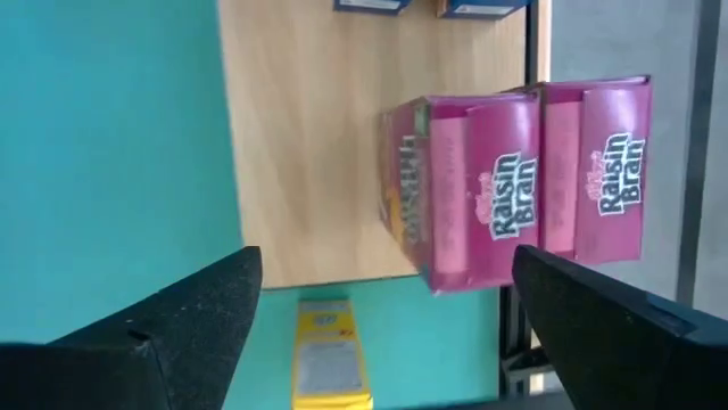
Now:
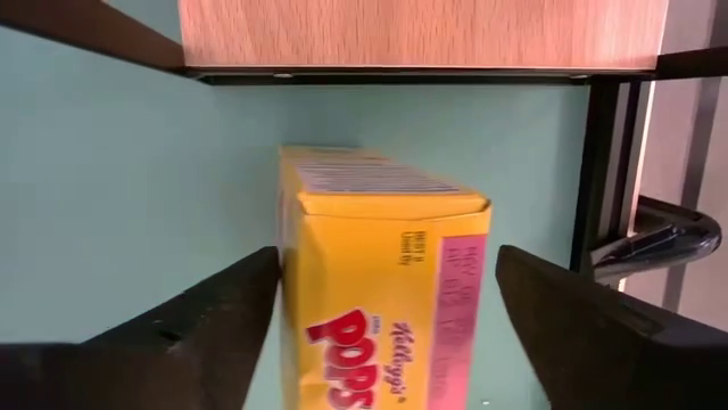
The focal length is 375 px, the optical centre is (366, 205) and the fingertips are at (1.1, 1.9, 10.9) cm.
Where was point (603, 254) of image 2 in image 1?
[511, 362]
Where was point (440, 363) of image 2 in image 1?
out of view
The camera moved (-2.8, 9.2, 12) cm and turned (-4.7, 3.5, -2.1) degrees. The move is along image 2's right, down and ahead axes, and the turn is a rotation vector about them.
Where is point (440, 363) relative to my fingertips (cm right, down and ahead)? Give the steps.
Same point in image 1: out of view, so can't triangulate
Depth by eye ~ 9.3 cm
Right of the camera = (x - centre x) * depth / focal length = (440 - 366) * 9.3 / 375 = 1.8 cm
Down from the camera = (y - centre y) * depth / focal length = (363 - 205) * 9.3 / 375 = 3.9 cm
From the fingertips = (right, down, depth) - fingertips = (1.8, 3.9, 9.3) - (1.1, 1.9, 10.9) = (0.7, 2.0, -1.6) cm
Would closing now pinch that exact spot? maybe
